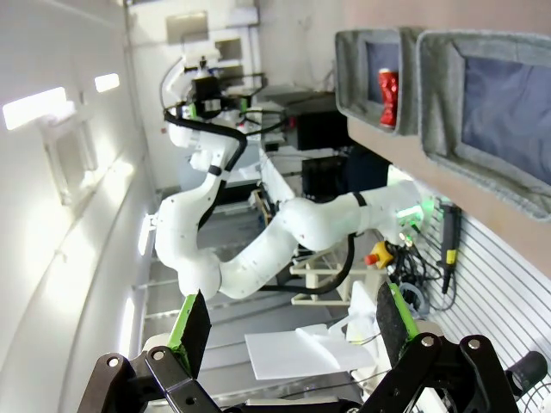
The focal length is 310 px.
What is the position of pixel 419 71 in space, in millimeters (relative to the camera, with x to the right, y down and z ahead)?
(235, -229, 440)

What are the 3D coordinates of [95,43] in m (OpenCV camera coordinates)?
(-2.264, -2.165, 3.168)

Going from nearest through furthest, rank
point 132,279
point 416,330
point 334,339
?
point 416,330 → point 334,339 → point 132,279

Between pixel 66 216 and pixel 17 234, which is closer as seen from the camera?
pixel 17 234

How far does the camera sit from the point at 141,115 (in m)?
5.242

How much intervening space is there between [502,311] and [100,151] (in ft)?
12.264

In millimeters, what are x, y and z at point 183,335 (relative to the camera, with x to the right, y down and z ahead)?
(-34, 46, 110)

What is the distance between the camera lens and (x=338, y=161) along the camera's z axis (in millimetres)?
2913

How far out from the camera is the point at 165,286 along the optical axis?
385.0 centimetres

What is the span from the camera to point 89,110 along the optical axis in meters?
2.958

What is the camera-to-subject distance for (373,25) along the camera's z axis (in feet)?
2.164

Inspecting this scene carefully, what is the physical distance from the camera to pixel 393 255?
104.5cm

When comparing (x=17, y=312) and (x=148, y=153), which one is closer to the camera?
(x=17, y=312)

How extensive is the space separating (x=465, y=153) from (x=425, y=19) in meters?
0.274

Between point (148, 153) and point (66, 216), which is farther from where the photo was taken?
point (148, 153)

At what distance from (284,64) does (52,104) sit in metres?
3.215

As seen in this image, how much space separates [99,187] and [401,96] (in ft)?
10.704

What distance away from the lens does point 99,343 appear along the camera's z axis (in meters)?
2.277

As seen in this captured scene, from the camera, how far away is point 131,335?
9.509ft

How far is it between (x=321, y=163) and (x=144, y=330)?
2639 mm

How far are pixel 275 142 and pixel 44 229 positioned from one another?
87.48 inches

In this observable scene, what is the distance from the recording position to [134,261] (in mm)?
3822

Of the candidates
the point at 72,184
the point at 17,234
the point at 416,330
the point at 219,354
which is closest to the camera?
the point at 416,330
